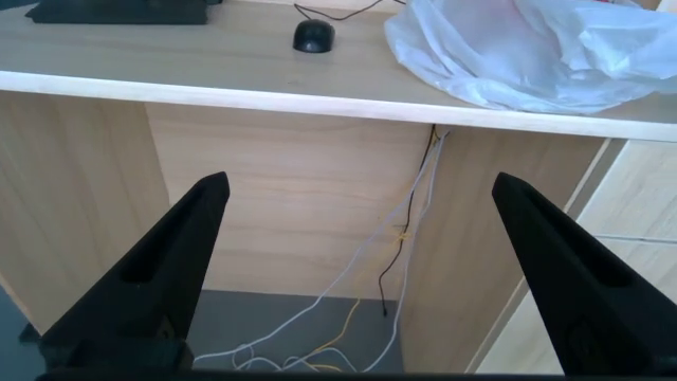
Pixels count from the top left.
In three-dimensional space, how far apart are the shopping bag seen at [529, 53] and the spot at [441, 302]? In m, please. No need to be exact.
Answer: They're about 0.60 m apart.
In three-dimensional space, how far apart are the spot at [263, 339] and the spot at [461, 84]? In m, please. No need to be exact.
Answer: They're about 0.98 m apart.
In three-dimensional space, how far apart are the spot at [486, 79] and the spot at [362, 248]? In m, please. No need to be exact.
Answer: They're about 0.76 m apart.
In three-dimensional space, how far apart are the spot at [234, 257] and the spot at [387, 183]? In m, please. No need to be exact.
Answer: They're about 0.54 m apart.
